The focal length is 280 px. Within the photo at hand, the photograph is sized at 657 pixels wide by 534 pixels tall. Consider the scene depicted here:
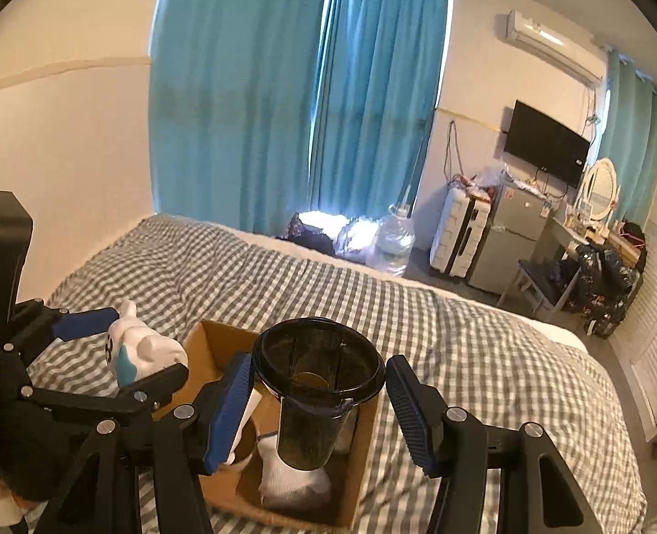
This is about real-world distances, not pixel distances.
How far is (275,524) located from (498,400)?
32.2 centimetres

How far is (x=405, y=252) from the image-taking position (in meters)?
1.686

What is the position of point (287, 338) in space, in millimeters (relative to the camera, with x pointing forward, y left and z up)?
(130, 19, -34)

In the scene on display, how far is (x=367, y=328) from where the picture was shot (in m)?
0.453

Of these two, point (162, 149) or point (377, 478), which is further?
point (162, 149)

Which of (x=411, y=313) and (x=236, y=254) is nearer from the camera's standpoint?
(x=411, y=313)

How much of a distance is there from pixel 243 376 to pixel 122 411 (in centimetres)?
6.4

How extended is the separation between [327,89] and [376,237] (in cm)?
130.9

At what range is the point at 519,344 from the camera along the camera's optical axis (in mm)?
385

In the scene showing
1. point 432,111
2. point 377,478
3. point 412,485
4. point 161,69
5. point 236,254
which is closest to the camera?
point 412,485

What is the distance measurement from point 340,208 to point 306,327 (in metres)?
2.363

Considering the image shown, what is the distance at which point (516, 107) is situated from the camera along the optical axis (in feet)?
4.805

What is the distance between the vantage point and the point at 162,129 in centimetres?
81.7

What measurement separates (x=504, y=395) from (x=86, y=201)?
1020 millimetres

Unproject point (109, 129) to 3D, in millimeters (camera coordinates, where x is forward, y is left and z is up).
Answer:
(547, 616, 408)

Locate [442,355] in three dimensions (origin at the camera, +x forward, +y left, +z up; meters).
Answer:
(0.391, -0.176, -0.134)

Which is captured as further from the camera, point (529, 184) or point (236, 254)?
point (529, 184)

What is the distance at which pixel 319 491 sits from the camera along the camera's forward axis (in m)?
0.216

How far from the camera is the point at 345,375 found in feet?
0.425

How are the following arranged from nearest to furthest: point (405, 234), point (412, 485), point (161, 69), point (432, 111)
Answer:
point (412, 485)
point (161, 69)
point (405, 234)
point (432, 111)

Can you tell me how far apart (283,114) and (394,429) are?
1.836 meters

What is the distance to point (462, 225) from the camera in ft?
5.591

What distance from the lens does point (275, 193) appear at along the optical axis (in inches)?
72.79
